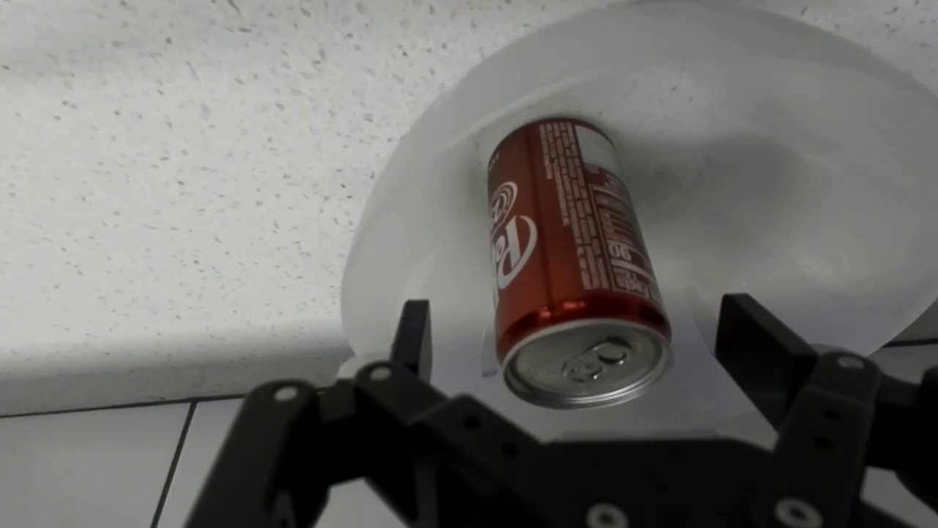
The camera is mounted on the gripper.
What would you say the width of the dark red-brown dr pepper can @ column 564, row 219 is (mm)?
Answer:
52 millimetres
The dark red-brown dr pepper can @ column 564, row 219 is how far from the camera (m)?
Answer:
0.18 metres
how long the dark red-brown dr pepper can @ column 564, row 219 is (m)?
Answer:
0.11 metres
